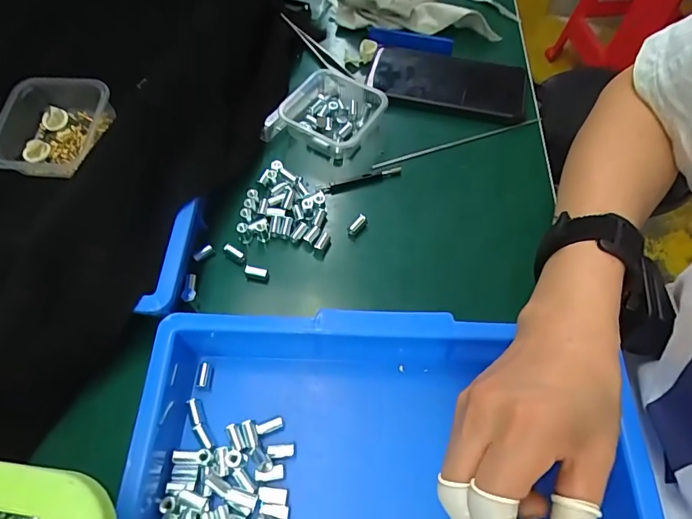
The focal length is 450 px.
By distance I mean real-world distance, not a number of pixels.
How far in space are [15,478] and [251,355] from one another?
14.5 cm

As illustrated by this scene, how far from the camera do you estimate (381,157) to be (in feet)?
1.371

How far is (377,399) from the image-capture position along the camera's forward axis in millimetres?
307

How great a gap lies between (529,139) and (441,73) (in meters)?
0.112

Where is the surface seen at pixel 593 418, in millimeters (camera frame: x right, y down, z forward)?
(112, 72, 202)

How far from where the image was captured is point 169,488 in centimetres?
27.0

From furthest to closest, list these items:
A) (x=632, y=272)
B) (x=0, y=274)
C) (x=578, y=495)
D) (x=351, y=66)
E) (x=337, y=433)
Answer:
(x=351, y=66) → (x=0, y=274) → (x=337, y=433) → (x=632, y=272) → (x=578, y=495)

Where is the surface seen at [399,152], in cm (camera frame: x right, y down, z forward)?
(4.9, -10.0, 41.6)

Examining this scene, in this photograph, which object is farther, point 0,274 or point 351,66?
point 351,66

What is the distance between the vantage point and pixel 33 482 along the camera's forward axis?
198 millimetres

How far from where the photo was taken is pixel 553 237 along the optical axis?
274mm

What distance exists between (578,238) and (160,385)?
274 millimetres

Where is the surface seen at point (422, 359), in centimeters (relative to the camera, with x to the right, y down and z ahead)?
(5.4, 7.1, 31.4)

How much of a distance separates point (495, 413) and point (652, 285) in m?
0.139

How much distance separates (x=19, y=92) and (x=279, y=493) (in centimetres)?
35.8

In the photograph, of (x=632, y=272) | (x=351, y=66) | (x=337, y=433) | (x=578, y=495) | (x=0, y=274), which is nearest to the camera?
(x=578, y=495)

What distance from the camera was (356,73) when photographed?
1.585ft

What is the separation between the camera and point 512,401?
0.200m

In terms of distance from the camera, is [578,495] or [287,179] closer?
[578,495]

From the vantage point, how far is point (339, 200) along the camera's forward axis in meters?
0.390

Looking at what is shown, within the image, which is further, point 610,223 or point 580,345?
point 610,223

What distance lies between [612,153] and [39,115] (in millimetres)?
441

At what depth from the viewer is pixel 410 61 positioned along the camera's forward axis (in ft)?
1.550
